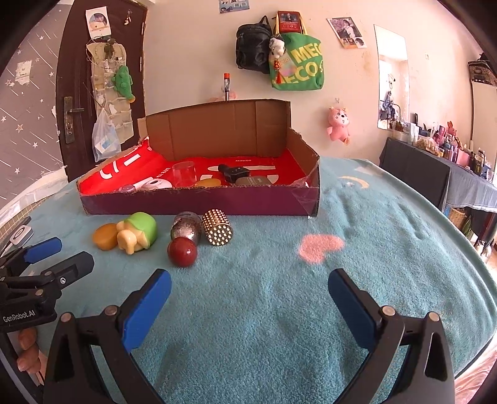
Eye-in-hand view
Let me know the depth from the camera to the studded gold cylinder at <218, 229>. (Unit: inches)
I'd say 6.8 in.
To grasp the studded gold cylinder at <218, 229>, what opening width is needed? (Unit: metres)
I'd put it at 0.024 m.
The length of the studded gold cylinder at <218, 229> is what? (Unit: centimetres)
Probably 3.6 cm.
